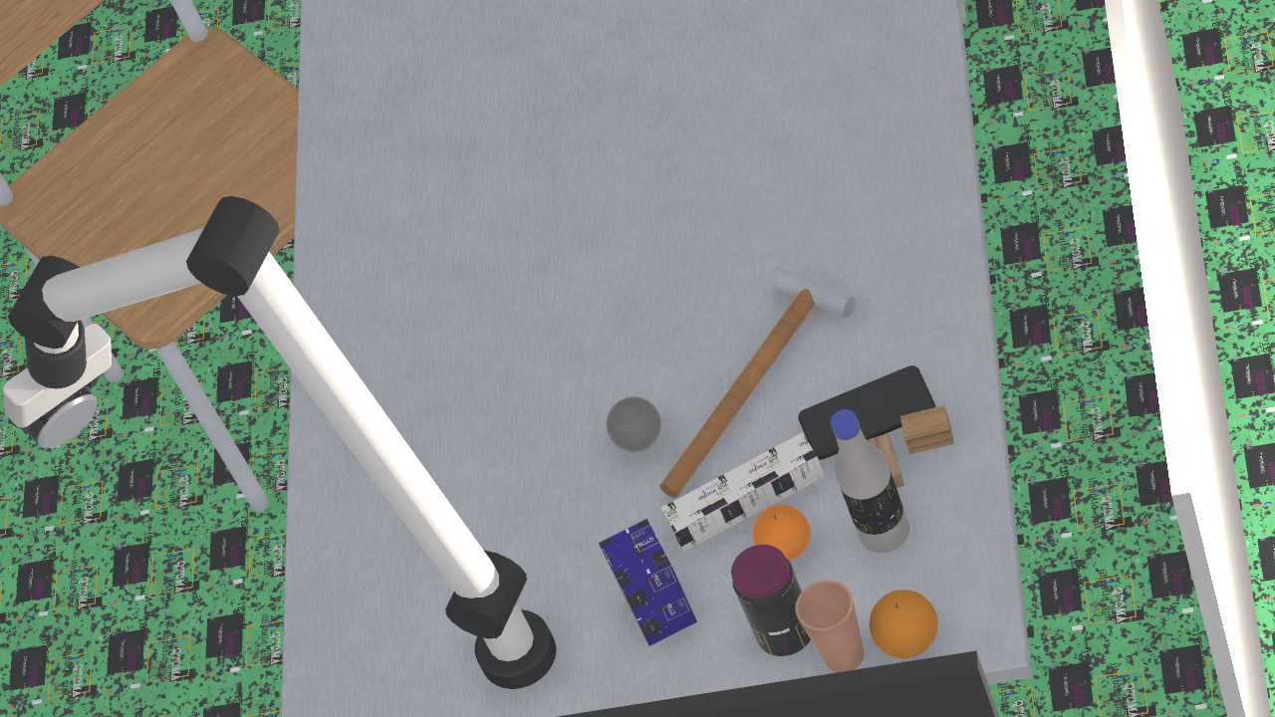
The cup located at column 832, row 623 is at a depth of 437 cm.
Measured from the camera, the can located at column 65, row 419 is 440 cm away.
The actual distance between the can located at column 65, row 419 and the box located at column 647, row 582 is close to 69 cm.
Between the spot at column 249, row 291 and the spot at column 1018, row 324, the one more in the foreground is the spot at column 249, row 291.
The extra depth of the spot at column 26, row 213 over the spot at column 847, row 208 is 86 cm.
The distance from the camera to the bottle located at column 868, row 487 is 434 cm.
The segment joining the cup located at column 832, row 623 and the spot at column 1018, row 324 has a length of 135 cm.
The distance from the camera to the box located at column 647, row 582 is 436 cm.
